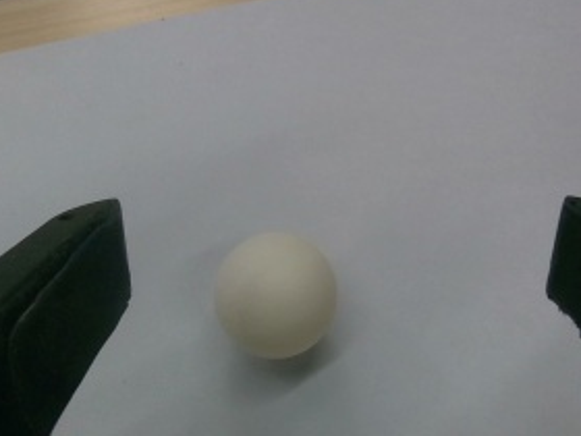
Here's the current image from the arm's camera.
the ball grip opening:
3.7 cm
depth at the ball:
13.3 cm
